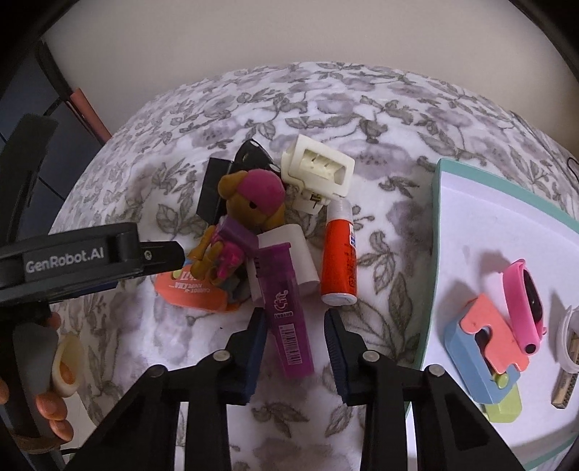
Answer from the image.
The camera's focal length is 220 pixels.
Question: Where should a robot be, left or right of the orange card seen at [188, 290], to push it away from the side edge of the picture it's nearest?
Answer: left

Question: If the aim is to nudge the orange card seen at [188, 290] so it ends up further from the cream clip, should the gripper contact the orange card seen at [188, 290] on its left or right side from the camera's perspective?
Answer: right

